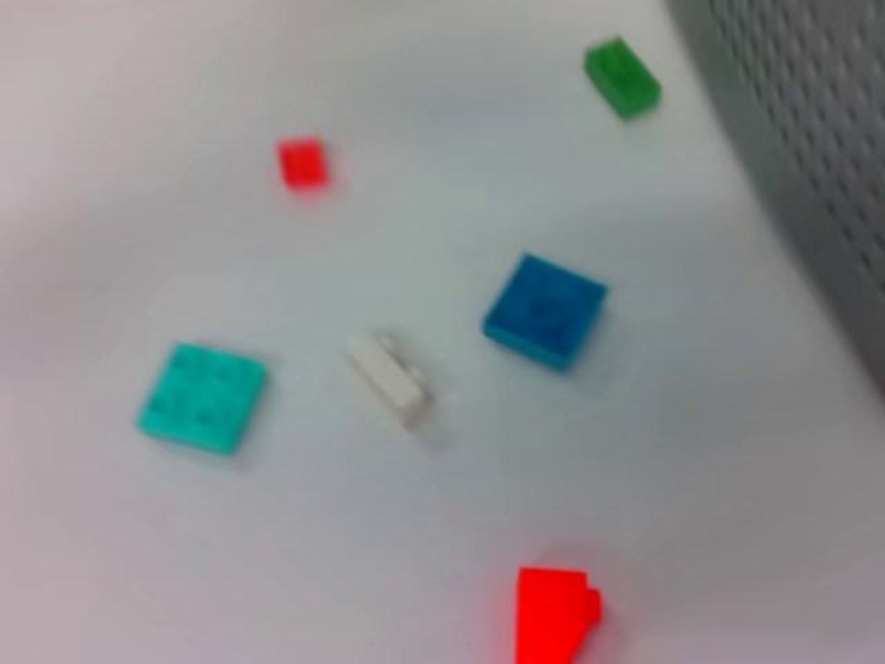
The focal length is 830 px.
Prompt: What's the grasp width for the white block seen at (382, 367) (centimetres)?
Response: 1.2 cm

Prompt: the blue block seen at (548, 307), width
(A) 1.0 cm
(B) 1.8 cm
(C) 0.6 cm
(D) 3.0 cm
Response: D

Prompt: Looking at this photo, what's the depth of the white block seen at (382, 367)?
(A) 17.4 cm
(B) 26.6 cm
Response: B

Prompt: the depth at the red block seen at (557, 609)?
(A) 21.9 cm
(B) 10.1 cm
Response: A

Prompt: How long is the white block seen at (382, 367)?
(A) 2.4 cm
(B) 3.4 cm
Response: B

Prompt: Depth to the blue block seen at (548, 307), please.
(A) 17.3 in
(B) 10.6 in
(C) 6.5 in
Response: B

